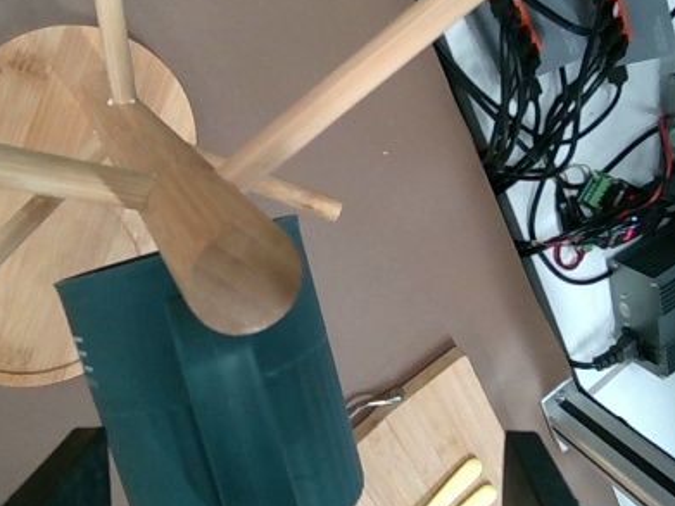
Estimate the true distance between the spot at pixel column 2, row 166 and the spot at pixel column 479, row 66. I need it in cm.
The segment joining the spot at pixel column 2, row 166 and the spot at pixel column 479, row 66 has a length of 41.0 cm.
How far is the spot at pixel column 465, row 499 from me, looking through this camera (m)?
The camera is separated from the spot at pixel column 465, row 499 by 0.609 m.
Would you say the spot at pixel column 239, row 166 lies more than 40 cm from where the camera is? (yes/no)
no
